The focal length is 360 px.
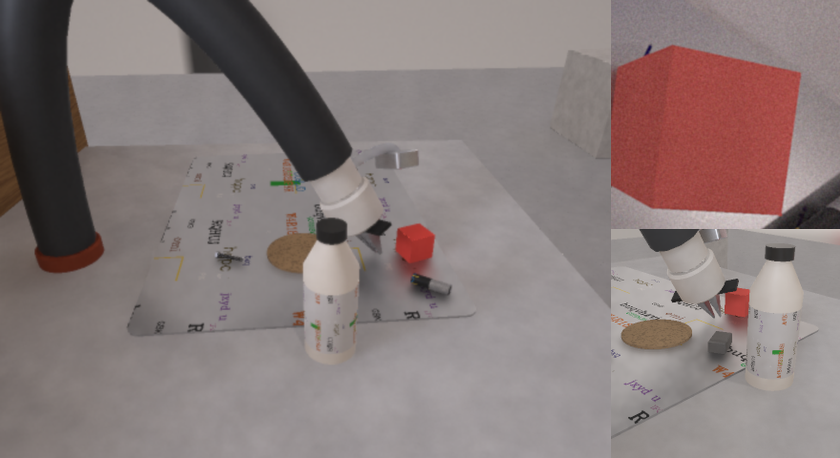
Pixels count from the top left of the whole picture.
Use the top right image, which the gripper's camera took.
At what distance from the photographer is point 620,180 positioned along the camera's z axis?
0.097m

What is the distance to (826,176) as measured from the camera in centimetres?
16.7

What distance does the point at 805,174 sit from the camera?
0.160 meters

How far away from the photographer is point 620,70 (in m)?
0.110

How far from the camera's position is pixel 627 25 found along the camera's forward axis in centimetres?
11.5
